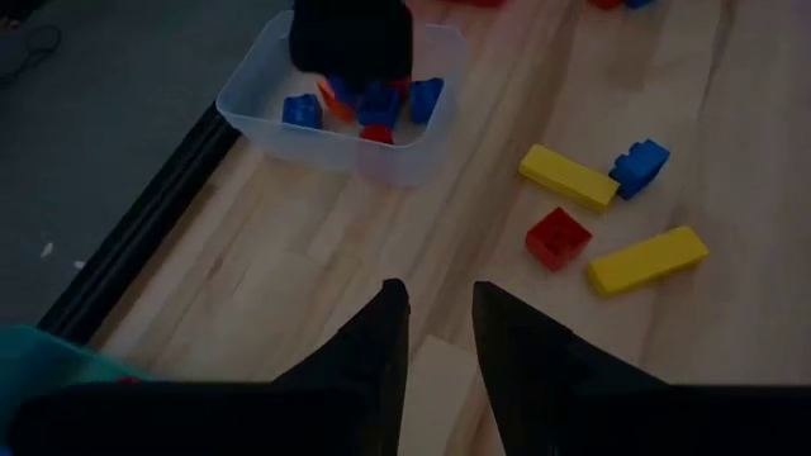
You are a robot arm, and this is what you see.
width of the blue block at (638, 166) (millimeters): 26
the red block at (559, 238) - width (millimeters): 37
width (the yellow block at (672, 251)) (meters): 0.026
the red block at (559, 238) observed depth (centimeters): 28.6
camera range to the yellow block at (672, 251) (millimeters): 277
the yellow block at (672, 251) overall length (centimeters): 7.8
